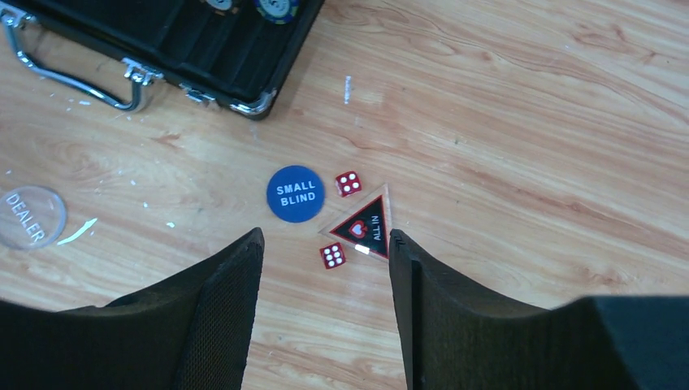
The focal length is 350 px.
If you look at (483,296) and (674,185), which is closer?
(483,296)

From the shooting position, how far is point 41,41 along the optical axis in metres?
0.291

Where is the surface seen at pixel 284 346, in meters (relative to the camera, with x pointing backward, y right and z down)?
(-0.279, -0.045, 0.123)

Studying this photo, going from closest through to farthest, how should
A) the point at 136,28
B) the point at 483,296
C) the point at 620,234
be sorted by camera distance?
the point at 483,296, the point at 136,28, the point at 620,234

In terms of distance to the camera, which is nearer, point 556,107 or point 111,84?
point 111,84

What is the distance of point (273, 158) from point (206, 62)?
0.093m

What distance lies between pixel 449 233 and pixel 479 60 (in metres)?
0.164

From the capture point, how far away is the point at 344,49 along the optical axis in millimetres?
313

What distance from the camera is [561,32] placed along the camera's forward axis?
13.18 inches

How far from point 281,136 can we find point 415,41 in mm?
151

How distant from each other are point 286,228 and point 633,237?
314 mm

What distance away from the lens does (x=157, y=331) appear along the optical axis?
0.062 m

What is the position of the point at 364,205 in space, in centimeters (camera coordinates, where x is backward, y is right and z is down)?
(-29.5, 1.9, 1.0)

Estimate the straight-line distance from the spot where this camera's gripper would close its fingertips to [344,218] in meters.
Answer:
0.144

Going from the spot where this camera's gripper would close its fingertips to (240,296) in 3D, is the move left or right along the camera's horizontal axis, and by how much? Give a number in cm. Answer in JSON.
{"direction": "left", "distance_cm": 2.6}

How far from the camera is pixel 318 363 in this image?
27.9 cm

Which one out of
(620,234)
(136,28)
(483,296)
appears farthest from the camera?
(620,234)

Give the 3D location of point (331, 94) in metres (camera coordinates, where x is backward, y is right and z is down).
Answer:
(-0.307, -0.009, -0.086)

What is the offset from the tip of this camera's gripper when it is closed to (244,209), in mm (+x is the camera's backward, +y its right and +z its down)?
(-140, -74, -6)

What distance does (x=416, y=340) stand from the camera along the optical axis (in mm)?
95

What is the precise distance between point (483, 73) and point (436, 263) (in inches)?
10.80

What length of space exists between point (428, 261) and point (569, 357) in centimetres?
6.9

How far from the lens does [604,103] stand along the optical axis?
0.330m

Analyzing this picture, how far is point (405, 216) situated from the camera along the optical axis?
30.0cm

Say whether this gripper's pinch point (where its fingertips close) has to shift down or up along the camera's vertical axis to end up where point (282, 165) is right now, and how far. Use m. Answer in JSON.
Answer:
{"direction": "up", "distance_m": 0.043}

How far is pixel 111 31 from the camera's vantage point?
25.9 centimetres

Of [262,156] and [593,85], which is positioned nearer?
[262,156]
